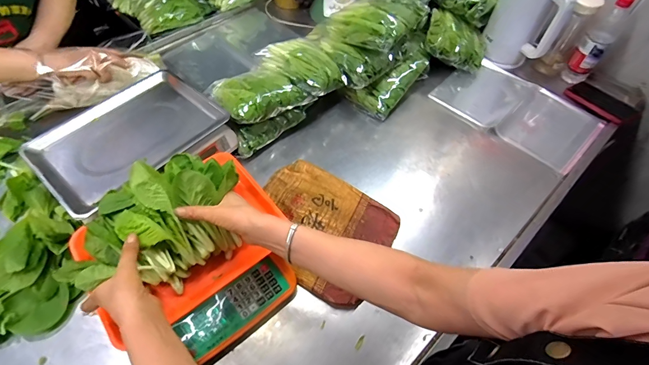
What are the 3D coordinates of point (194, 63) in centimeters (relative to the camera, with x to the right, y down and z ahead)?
(-43.0, -39.4, 111.0)

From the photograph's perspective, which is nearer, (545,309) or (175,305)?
(545,309)

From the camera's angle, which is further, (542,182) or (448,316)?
(542,182)

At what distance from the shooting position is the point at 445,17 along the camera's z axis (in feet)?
3.01

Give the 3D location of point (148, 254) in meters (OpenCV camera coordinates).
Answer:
(-0.249, 0.102, 0.476)

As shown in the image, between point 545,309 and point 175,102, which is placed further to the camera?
point 175,102

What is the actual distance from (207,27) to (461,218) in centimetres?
91.9

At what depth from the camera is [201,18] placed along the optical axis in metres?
1.02

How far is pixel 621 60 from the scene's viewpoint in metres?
0.85

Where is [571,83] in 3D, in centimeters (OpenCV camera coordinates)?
(67.1, -26.9, 91.1)

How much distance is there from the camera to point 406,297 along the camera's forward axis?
373 millimetres

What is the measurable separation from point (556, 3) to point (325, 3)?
63.5 centimetres

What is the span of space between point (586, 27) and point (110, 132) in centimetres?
115.4

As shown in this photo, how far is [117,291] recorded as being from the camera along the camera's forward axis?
1.257ft

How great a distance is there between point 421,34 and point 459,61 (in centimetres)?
13.4

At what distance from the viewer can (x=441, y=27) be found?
912mm

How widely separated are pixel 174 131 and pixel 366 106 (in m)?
0.46

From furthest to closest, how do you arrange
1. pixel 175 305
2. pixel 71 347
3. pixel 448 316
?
pixel 71 347
pixel 175 305
pixel 448 316

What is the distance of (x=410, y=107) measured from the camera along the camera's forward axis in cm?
89.5

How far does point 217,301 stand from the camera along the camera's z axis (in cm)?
53.8

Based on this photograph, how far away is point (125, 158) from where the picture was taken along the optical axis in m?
0.67

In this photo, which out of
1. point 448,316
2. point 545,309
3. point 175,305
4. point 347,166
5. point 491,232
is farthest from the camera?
point 347,166

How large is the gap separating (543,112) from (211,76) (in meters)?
0.99
